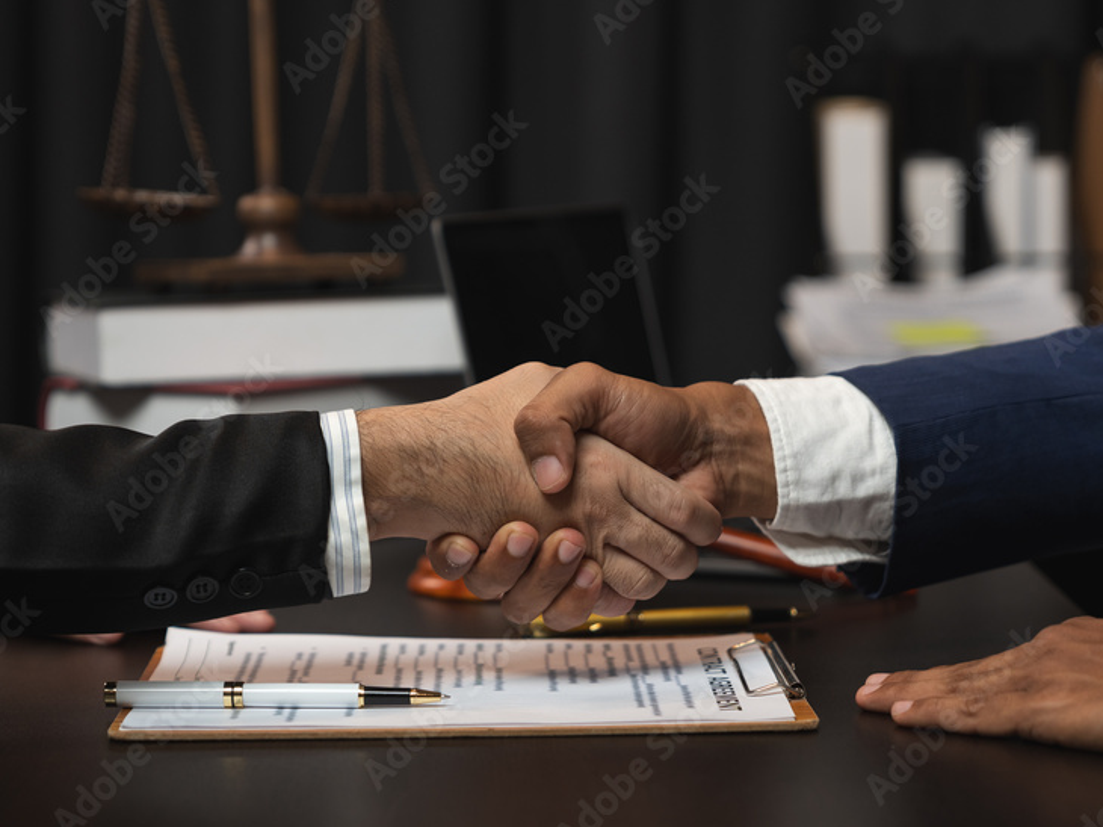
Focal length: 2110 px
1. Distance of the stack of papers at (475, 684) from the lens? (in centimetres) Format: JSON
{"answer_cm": 93.9}
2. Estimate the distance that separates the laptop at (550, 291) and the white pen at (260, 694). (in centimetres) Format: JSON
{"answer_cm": 55.0}
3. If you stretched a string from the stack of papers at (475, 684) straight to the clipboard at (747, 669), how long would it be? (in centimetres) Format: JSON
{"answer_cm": 12.2}
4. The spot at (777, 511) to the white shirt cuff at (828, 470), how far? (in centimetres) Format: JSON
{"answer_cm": 4.2}
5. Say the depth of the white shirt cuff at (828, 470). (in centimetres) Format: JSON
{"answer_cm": 104.8}
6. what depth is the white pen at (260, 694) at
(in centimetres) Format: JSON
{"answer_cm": 89.9}
